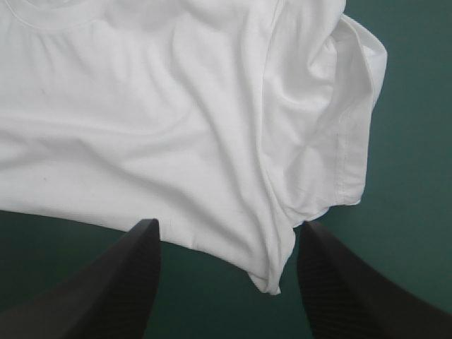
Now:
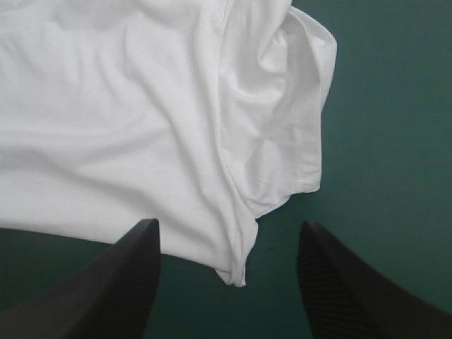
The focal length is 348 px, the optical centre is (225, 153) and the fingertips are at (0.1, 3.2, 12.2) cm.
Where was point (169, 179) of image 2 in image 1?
[209, 180]
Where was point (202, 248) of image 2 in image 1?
[239, 251]
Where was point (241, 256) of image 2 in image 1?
[278, 264]
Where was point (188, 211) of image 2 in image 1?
[227, 214]
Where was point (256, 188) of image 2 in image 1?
[296, 197]
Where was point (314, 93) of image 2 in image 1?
[364, 103]
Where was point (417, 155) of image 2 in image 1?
out of view
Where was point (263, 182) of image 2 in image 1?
[303, 191]
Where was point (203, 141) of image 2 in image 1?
[243, 145]
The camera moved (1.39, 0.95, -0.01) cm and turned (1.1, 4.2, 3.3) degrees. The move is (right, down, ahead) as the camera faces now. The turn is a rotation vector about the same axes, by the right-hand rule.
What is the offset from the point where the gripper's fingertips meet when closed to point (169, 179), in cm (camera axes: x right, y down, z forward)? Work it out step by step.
In image 1: (209, 180)
Lens distortion: small
Without the rotation = (209, 180) rotated by (-1.1, -4.2, -3.3) degrees = (185, 189)
Parallax in x = 185 - 169 = 16 px
Pixels from centre = 185 - 225 = -40 px
Depth = (focal length × move right - pixels from centre × move ahead) / parallax = (348 × 1.39 - (-40) × (-0.01)) / 16 = (483.72 - 0.4) / 16 = 483.32 / 16 = 30.2 cm
Right of the camera = (x - centre x) × depth / focal length = (169 - 225) × 30.2 / 348 = -4.9 cm
Down from the camera = (y - centre y) × depth / focal length = (179 - 153) × 30.2 / 348 = 2.3 cm
Offset = (right, down, depth) - fingertips = (-4.9, 2.3, 30.2) - (0.1, 3.2, 12.2) = (-5.0, -0.9, 18.0) cm
If I closed now, would that point be between the fingertips? no
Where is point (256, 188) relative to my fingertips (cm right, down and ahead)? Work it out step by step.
In image 1: (296, 197)
Lens distortion: small
Without the rotation = (296, 197) rotated by (-1.1, -4.2, -3.3) degrees = (272, 200)
Parallax in x = 272 - 256 = 16 px
Pixels from centre = 272 - 225 = 47 px
Depth = (focal length × move right - pixels from centre × move ahead) / parallax = (348 × 1.39 - 47 × (-0.01)) / 16 = (483.72 - (-0.47)) / 16 = 484.19 / 16 = 30.3 cm
Right of the camera = (x - centre x) × depth / focal length = (256 - 225) × 30.3 / 348 = 2.7 cm
Down from the camera = (y - centre y) × depth / focal length = (188 - 153) × 30.3 / 348 = 3.0 cm
Offset = (right, down, depth) - fingertips = (2.7, 3.0, 30.3) - (0.1, 3.2, 12.2) = (2.6, -0.2, 18.1) cm
If I closed now, would that point be between the fingertips? no
